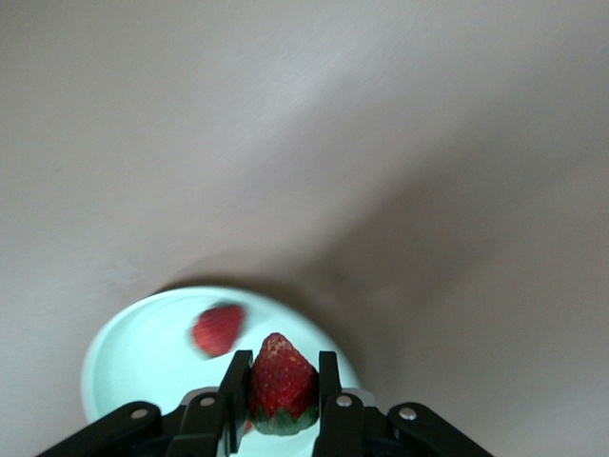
[request] Let me know the depth of the spot at [80, 248]. Answer in meters.
[reply] 0.258 meters
[request] Tell me: the strawberry @ [283, 390] or the pale mint plate @ [134, 357], which is nearer the camera?
[reply] the strawberry
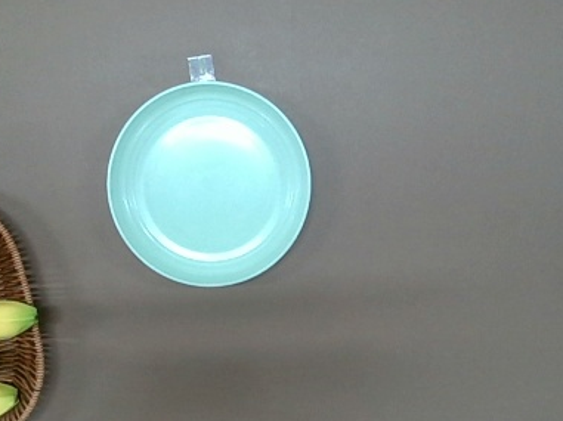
[request] Let me know the depth of the mint-green plate @ [209, 182]. Answer in meters.
[reply] 0.567 meters
